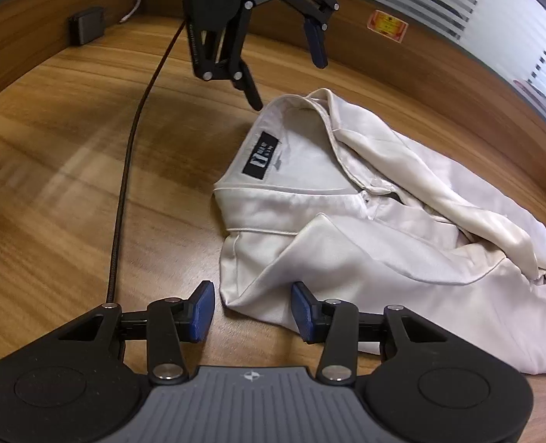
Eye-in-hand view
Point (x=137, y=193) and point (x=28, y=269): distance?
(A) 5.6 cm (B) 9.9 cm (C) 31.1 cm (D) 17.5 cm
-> B
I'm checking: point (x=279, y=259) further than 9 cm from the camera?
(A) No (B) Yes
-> B
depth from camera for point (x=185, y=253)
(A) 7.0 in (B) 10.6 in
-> A
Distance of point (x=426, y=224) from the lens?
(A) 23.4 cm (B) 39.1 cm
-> A
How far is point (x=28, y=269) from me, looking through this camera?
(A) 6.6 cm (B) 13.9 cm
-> B
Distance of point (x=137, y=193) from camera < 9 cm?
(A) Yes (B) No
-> B
